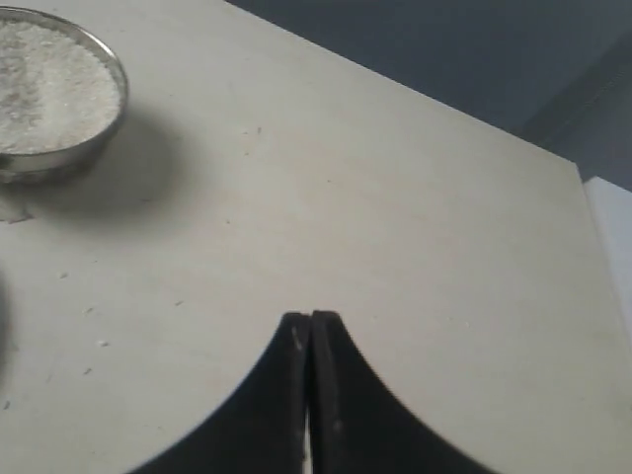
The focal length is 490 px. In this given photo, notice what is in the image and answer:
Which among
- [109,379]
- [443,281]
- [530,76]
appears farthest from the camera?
[530,76]

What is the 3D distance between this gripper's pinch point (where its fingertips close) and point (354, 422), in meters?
0.049

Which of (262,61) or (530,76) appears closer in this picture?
(262,61)

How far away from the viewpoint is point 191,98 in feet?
1.533

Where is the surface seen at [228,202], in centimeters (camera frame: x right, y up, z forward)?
(-7.4, 1.2, 41.8)

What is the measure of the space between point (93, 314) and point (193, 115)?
0.209m

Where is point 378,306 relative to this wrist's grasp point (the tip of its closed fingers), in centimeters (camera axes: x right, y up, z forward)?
(5.6, -4.6, 30.0)

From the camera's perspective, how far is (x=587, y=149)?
3.447ft

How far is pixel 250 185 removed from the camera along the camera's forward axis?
438 mm

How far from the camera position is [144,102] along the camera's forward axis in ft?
1.450

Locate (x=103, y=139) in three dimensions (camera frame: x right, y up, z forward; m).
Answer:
(-0.144, 0.052, 0.334)

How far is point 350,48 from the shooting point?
0.904m

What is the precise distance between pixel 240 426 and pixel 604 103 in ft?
3.528

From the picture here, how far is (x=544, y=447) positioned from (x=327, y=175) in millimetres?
303

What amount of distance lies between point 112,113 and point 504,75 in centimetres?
78.0

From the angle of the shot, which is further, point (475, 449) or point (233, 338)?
point (475, 449)

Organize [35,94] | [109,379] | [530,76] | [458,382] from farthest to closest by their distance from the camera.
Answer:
[530,76] > [458,382] > [35,94] > [109,379]

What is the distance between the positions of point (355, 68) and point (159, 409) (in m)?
0.448

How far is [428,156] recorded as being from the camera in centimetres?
56.5

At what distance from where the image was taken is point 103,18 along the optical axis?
479 mm

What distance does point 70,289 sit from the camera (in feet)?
1.076

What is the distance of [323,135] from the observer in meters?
0.513

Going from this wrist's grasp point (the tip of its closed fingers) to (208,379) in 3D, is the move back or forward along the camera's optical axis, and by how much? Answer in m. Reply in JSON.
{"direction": "forward", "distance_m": 0.211}

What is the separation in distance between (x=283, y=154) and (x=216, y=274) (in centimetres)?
15.1

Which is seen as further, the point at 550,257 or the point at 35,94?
the point at 550,257

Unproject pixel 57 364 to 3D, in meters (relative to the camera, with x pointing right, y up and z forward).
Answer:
(-0.157, -0.091, 0.300)

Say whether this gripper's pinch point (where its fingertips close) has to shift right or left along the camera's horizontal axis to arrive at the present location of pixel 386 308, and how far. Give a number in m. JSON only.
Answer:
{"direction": "right", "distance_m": 0.063}
